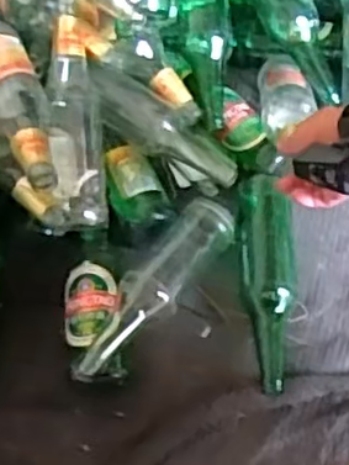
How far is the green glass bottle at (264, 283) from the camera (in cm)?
88.1
